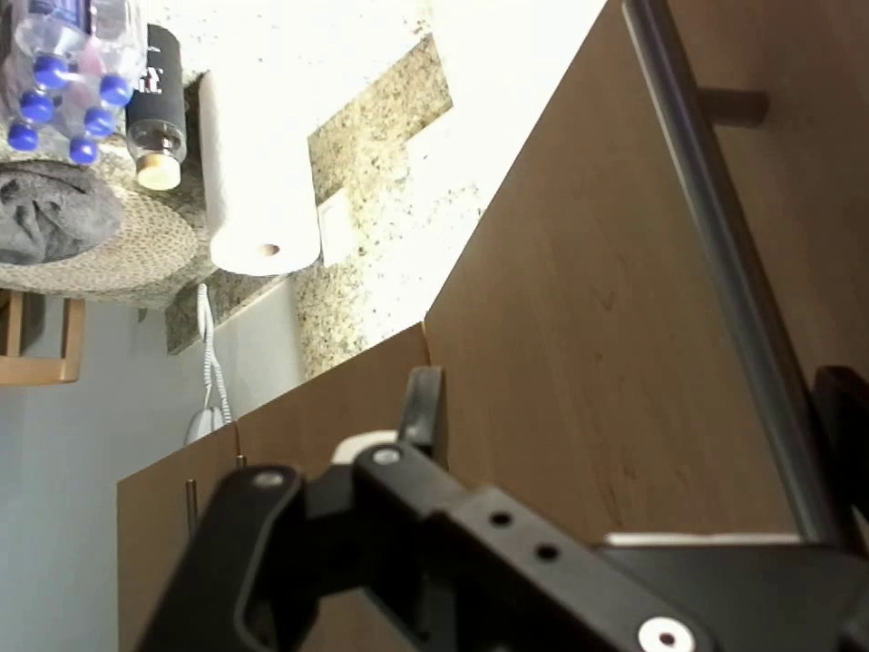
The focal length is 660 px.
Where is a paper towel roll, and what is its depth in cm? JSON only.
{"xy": [258, 169], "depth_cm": 97.0}
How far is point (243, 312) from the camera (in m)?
1.294
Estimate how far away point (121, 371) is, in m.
1.601
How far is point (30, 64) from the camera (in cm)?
75.0
